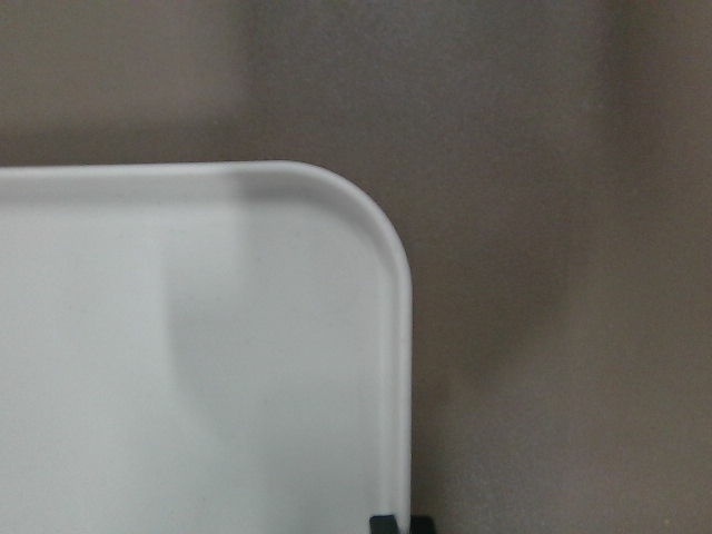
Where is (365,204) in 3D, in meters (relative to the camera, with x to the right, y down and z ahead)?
(0.002, -0.019, 0.156)

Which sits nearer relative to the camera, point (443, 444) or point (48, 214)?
point (48, 214)

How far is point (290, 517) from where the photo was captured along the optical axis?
15.9 cm

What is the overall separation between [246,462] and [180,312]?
50 millimetres

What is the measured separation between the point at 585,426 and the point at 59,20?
21.4 cm

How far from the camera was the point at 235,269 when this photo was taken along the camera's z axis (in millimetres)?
153

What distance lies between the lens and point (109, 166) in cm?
16.7

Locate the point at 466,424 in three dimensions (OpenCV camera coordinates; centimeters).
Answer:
(3.6, 5.3, 17.2)

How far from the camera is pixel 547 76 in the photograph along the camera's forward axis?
0.511 ft

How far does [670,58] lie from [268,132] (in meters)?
0.123

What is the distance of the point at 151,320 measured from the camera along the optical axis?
0.154 m

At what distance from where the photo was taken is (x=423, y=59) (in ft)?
0.515

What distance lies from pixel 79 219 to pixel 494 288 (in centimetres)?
12.8

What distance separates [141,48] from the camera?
161mm

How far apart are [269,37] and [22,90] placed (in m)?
0.082

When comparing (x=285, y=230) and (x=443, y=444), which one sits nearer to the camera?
(x=285, y=230)

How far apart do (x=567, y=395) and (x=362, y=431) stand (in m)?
0.069

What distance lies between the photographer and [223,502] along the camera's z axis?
0.159 m

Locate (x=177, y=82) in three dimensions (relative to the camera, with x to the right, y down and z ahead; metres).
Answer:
(-0.057, -0.058, 0.162)

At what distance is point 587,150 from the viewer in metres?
0.158
